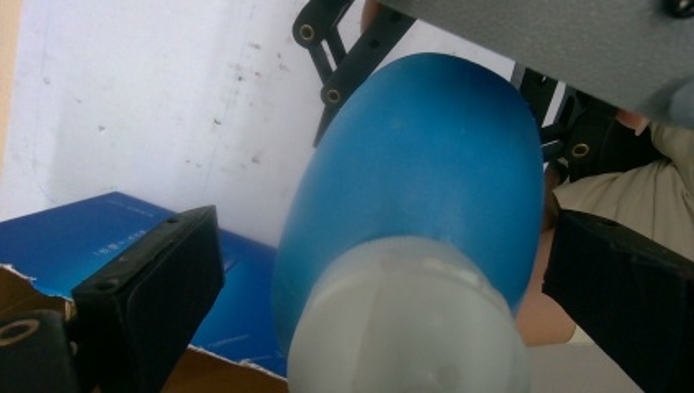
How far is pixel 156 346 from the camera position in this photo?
78 millimetres

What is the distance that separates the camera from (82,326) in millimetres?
68

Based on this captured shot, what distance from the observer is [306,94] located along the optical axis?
0.328 meters

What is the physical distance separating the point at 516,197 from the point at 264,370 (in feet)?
0.636

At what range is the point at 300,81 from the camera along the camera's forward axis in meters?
0.326

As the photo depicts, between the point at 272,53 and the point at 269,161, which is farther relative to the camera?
the point at 269,161

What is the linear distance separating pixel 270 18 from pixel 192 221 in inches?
10.74

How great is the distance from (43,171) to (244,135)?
217 millimetres

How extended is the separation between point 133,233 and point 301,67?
204 millimetres

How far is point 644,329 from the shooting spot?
0.078 m

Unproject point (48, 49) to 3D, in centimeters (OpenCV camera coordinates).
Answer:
(-28.3, -13.9, 33.3)

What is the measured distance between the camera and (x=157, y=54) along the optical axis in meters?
0.328

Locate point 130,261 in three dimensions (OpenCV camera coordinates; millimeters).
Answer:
(-49, 15, 80)

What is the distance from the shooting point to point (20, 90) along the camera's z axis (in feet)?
1.127

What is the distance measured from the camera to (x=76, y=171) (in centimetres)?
35.9

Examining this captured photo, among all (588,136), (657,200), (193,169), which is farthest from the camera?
(657,200)

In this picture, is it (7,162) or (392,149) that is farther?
(7,162)

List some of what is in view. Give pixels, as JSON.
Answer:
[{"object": "white cap", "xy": [410, 320]}]
